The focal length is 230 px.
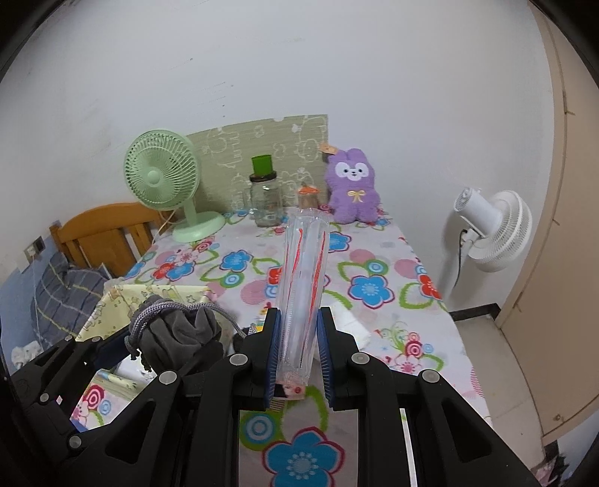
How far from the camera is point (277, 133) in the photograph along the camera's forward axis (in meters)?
0.602

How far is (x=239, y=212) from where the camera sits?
72.6cm

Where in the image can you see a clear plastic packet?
(303, 285)

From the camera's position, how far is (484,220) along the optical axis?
521 millimetres

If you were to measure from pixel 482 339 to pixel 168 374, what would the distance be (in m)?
1.452

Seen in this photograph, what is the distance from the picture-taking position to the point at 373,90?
1.680 ft

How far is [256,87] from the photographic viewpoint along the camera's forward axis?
1.709 ft

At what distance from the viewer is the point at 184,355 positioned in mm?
111

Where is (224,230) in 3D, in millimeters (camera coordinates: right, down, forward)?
(-207, -76, 632)

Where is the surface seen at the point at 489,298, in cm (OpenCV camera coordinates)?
(109.9, 23.7, 96.4)

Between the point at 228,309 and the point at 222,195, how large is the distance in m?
0.465

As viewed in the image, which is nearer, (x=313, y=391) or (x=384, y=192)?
(x=313, y=391)

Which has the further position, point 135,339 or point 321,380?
point 321,380

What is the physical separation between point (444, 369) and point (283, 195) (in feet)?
2.079

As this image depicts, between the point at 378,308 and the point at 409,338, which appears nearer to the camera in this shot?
the point at 409,338

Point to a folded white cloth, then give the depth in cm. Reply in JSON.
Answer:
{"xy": [350, 324], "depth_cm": 29.0}

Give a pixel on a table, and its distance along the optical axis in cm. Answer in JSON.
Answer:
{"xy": [431, 337], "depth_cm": 28.0}

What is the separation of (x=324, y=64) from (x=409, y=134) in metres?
0.330

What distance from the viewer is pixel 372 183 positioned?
57.7cm

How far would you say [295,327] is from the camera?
4.73 inches
